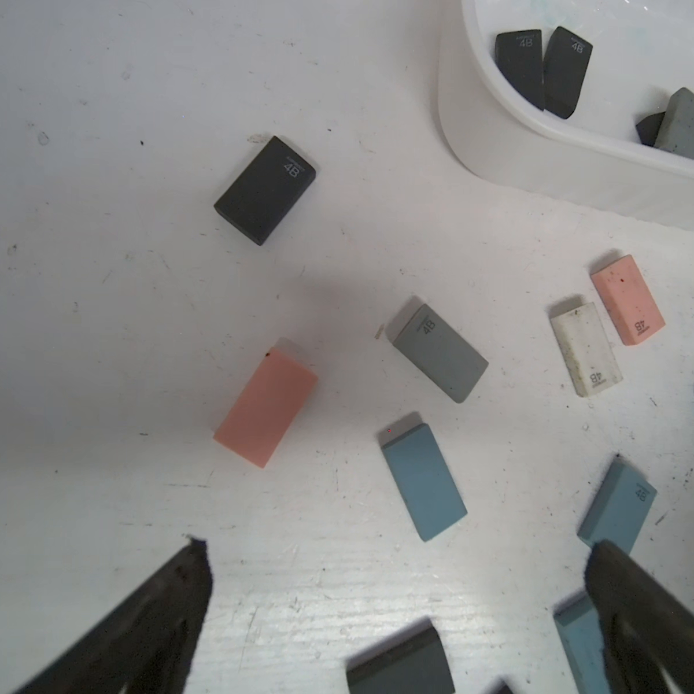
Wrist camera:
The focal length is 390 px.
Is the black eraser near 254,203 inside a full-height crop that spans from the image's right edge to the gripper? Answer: no
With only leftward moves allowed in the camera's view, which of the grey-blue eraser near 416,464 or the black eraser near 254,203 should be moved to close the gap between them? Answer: the grey-blue eraser
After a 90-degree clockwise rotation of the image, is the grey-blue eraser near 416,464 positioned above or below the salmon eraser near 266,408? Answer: below
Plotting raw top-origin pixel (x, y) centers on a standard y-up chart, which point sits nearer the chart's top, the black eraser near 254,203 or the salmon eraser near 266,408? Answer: the salmon eraser
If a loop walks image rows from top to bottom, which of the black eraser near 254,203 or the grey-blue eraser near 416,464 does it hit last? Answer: the grey-blue eraser
